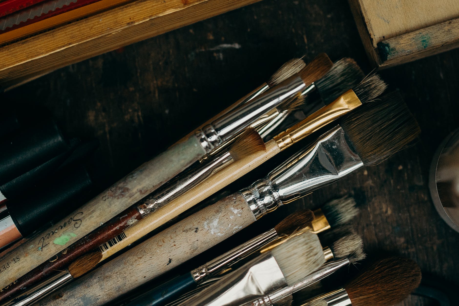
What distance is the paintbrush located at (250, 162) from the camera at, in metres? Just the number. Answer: 0.243
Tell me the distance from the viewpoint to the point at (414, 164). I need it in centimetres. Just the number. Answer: 27.9
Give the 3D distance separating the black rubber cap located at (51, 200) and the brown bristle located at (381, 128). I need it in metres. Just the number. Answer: 0.172
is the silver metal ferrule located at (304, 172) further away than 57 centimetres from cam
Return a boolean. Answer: false
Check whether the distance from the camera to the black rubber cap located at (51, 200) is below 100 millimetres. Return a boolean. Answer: false
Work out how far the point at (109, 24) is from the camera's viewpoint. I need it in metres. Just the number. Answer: 0.235
